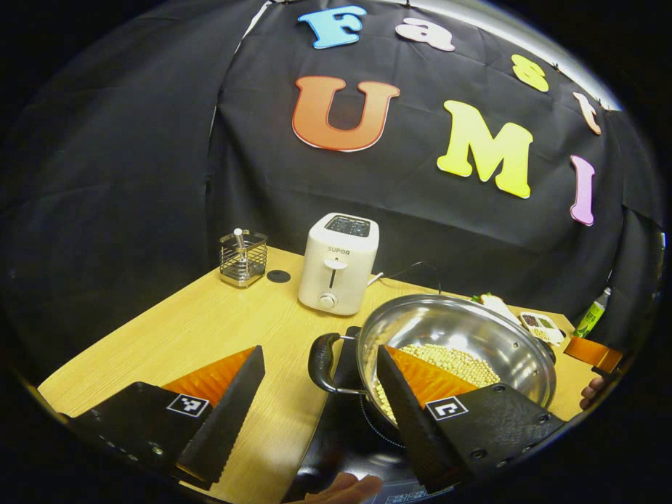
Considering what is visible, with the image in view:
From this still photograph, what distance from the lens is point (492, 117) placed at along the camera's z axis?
529mm

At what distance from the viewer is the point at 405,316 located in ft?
0.942

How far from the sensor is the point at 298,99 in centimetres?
57.4

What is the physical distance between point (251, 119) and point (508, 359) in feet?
3.029

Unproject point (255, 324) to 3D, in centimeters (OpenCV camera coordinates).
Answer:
(-13.0, 13.3, 34.4)

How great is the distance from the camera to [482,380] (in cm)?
22.4

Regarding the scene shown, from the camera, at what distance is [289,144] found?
0.625m

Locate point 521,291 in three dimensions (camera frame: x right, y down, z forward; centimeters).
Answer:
(70.9, 16.9, 66.4)

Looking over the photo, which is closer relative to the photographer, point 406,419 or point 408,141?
point 406,419

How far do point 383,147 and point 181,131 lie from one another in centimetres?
63.8

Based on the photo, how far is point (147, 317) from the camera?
263mm

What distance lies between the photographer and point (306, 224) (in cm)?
70.3

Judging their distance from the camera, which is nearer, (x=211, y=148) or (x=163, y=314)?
(x=163, y=314)

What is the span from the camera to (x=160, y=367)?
0.195 metres

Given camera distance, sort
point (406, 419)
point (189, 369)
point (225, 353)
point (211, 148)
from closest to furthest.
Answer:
point (406, 419) → point (189, 369) → point (225, 353) → point (211, 148)

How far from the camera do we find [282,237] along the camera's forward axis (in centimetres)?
72.9

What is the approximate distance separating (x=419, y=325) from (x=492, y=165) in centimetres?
67.0

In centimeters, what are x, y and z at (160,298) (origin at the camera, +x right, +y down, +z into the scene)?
(-58.0, 17.4, 59.2)

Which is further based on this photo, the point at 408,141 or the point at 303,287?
the point at 408,141

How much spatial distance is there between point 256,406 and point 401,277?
0.626 meters

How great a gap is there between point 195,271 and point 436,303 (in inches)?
29.86

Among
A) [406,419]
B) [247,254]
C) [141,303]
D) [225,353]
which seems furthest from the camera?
[141,303]

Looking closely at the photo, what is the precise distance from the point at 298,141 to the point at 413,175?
1.186ft
